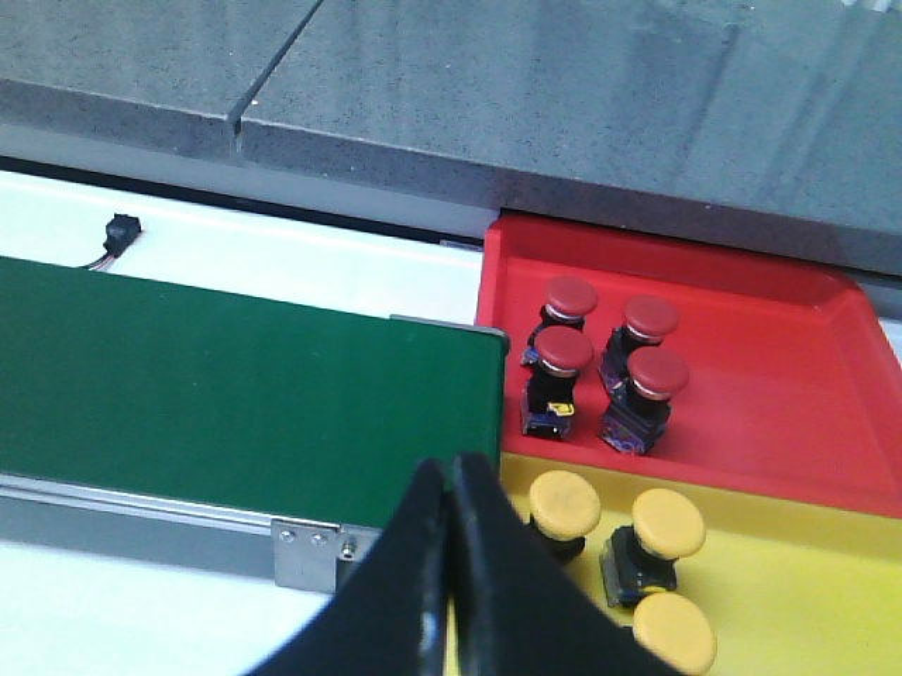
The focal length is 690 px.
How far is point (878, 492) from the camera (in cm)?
48.2
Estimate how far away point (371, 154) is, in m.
0.557
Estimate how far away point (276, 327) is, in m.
0.432
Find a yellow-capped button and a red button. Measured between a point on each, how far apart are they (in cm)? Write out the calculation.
Yellow-capped button: at (668, 524), depth ≈ 35.8 cm
Red button: at (561, 345), depth ≈ 44.1 cm
Offset across the image ≈ 9.8 cm
Depth offset = 44.1 - 35.8 = 8.3 cm
Straight-line distance = √(offset across the image² + depth offset²) = √(9.8² + 8.3²) = 12.8 cm
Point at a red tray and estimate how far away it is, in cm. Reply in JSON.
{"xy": [787, 411], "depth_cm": 52.9}
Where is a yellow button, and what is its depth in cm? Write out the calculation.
Position in the image: (565, 503)
Edge pixels: (530, 505), (599, 505)
Apparent size = 599 - 530 = 69 px
Actual size ≈ 3.6 cm
Depth = focal length · actual size / apparent size = 690 · 3.6 / 69 = 36.0 cm
